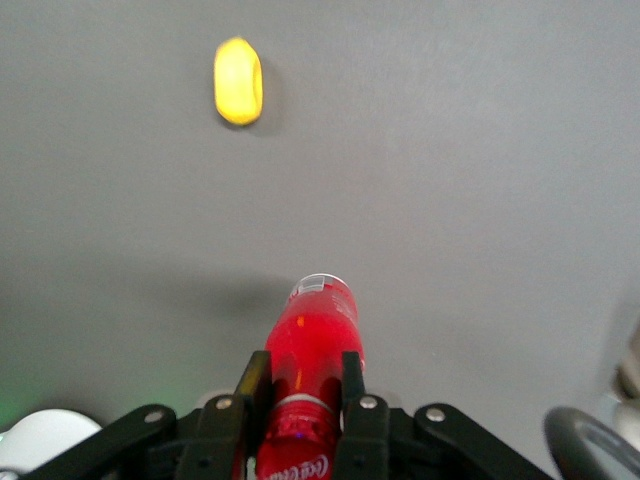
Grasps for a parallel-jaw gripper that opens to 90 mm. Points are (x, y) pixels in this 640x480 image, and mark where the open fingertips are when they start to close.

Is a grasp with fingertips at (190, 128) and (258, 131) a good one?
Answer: No

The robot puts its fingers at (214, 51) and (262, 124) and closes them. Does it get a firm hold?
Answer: Yes

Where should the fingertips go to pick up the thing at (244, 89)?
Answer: [[210, 82], [272, 85]]

